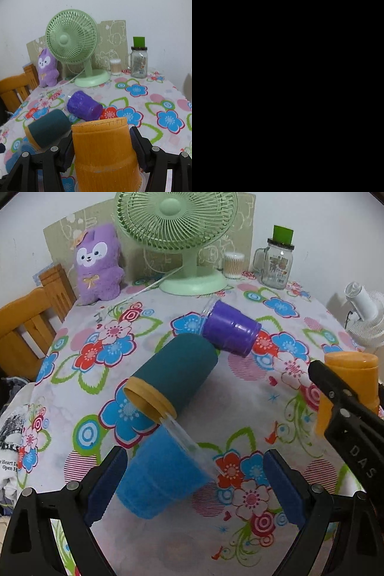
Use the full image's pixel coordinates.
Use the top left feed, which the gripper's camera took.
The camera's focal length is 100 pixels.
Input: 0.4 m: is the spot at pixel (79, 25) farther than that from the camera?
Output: Nope.
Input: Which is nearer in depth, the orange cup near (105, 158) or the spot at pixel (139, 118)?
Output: Going with the orange cup near (105, 158).
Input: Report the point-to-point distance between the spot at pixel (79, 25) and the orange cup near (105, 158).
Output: Just about 0.340 m.
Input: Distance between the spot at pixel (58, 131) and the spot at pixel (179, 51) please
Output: It's about 0.746 m.
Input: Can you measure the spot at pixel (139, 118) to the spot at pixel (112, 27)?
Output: 0.464 m or so.
